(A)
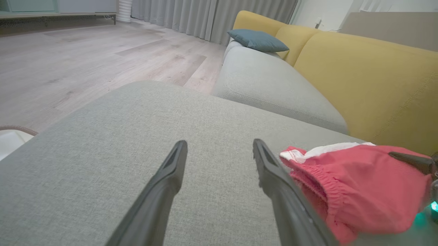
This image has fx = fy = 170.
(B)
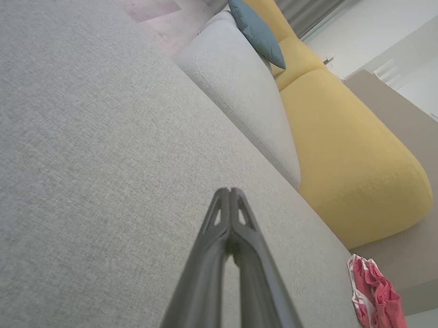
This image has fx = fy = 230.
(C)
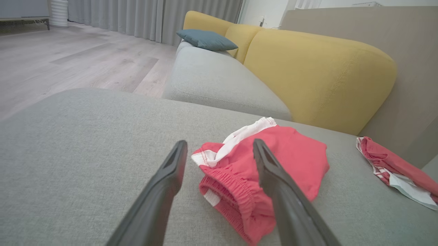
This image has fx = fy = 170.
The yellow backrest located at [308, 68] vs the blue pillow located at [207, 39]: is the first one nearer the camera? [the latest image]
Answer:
yes
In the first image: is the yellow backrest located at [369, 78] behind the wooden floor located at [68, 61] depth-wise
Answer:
no
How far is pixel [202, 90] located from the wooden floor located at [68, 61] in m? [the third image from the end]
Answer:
0.98 m
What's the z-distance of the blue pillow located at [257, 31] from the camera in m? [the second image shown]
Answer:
1.56 m
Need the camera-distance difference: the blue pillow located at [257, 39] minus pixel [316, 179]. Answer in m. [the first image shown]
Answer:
1.37 m
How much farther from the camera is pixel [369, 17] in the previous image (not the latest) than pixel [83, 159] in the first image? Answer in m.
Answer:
1.98 m
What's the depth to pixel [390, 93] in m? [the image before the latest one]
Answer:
1.33 m
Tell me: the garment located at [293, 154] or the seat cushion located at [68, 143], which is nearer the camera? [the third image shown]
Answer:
the seat cushion
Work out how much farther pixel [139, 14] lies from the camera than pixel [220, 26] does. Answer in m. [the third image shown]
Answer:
0.51 m
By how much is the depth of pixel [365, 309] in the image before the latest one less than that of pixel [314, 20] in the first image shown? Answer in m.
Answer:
1.69 m
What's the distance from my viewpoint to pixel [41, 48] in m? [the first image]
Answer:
1.21 m
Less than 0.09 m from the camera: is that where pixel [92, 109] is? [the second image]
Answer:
no
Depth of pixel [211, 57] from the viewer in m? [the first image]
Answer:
2.35 m
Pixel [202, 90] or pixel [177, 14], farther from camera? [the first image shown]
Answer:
pixel [177, 14]
